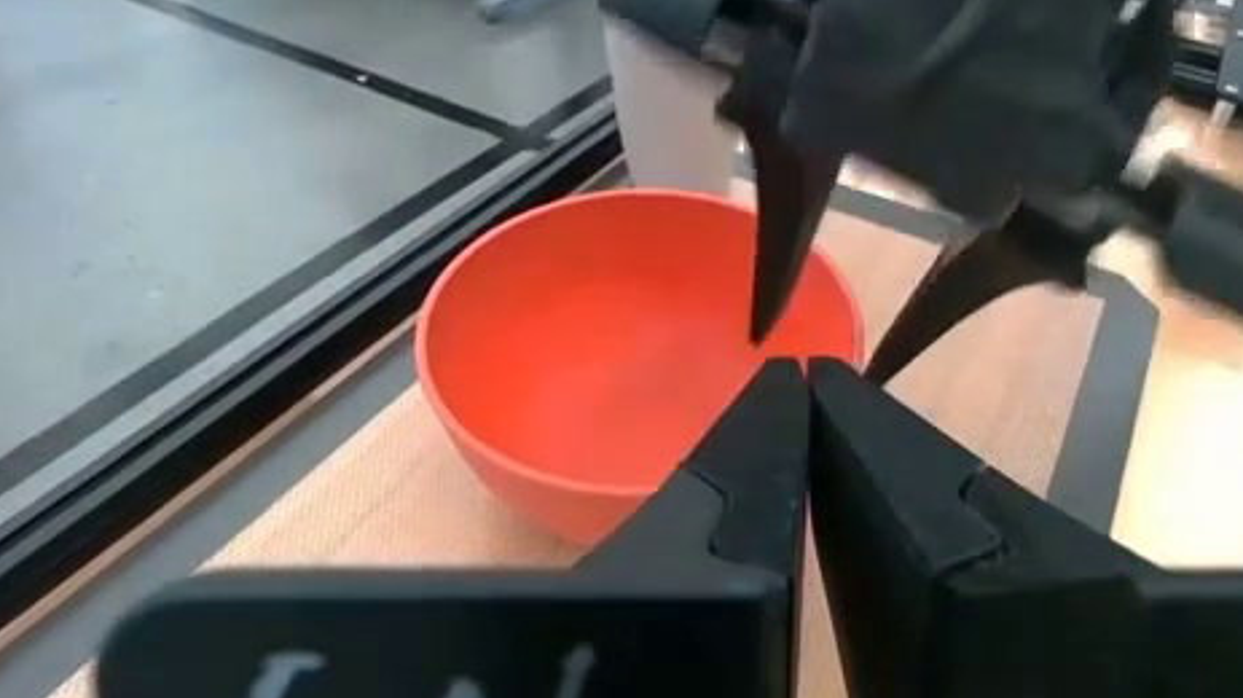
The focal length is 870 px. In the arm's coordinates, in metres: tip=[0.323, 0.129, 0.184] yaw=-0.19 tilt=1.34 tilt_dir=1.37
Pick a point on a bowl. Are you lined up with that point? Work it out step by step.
Bowl: at (591, 366)
Going straight down, the gripper lands: below the image
Gap right in the image ≈ -0.058 m
Gap up in the image ≈ 0.187 m
Image right, in the arm's axes = (cos(yaw), sin(yaw)) = (cos(-0.19), sin(-0.19)) = (0.982, -0.189)
Image up, in the arm's axes = (-sin(yaw), cos(yaw)) = (0.189, 0.982)
Move = gap right × image right + gap up × image up = -0.058 × (0.982, -0.189) + 0.187 × (0.189, 0.982) = (-0.022, 0.195) m
Goal = tip + move = (0.323, 0.129) + (-0.022, 0.195) = (0.301, 0.324) m
Distance to move = √((-0.022)² + 0.195²) = 0.196 m
Lined up (within 0.02 m)? 0.196 ≥ 0.02, so no
